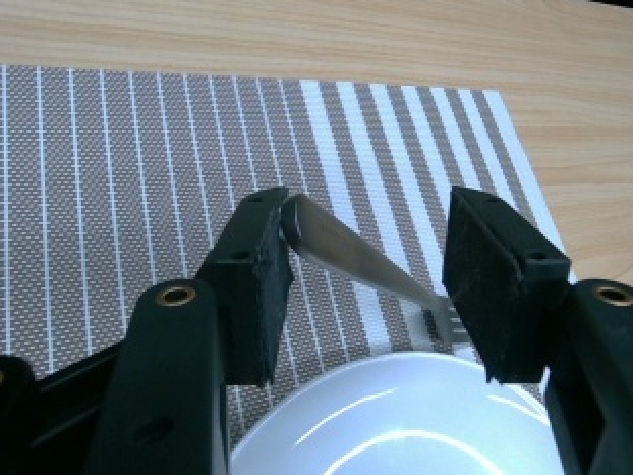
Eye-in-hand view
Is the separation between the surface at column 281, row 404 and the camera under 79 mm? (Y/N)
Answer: N
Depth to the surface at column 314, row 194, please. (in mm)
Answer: ~232 mm
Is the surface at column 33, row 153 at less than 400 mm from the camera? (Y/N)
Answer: Y
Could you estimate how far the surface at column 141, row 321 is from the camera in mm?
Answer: ~71 mm
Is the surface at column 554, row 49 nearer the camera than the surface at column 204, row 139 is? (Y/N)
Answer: N
